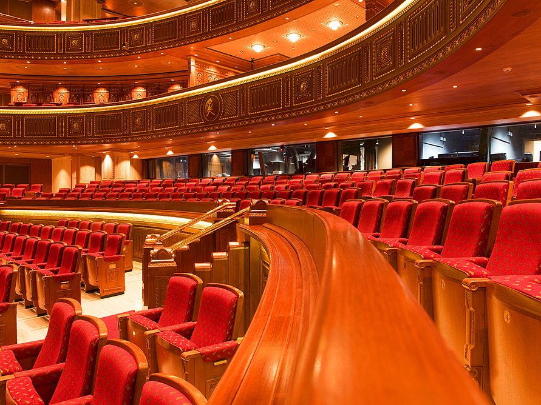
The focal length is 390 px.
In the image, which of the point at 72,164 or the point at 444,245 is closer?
the point at 444,245

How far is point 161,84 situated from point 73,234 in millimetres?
7915

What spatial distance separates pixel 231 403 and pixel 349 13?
936cm

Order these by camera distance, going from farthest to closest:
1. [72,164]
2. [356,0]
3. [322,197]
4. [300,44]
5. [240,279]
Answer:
[72,164] → [300,44] → [356,0] → [322,197] → [240,279]

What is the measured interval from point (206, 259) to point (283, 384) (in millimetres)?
3394

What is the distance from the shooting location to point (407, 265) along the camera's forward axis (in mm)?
1727

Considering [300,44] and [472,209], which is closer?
[472,209]

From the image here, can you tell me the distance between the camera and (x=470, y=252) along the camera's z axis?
170cm

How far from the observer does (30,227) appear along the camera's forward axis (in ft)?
20.6

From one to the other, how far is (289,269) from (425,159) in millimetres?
6885

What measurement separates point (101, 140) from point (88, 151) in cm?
179

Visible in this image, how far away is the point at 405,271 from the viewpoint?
5.76 feet

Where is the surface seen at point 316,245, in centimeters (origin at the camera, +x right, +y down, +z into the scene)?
(17, 16, 143)

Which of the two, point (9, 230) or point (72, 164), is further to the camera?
point (72, 164)

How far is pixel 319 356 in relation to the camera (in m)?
0.27

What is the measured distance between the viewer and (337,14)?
8.65 m

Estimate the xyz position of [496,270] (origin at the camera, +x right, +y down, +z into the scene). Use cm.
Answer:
(87, 26, 149)

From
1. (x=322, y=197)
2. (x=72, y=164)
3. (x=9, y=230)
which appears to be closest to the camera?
(x=322, y=197)

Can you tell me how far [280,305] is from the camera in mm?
1038

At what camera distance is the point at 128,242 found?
5700 mm

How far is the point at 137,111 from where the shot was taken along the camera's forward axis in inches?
401

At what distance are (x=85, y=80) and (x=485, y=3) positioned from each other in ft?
39.9

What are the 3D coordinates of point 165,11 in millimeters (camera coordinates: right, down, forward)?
(-2687, -4910, 10200)
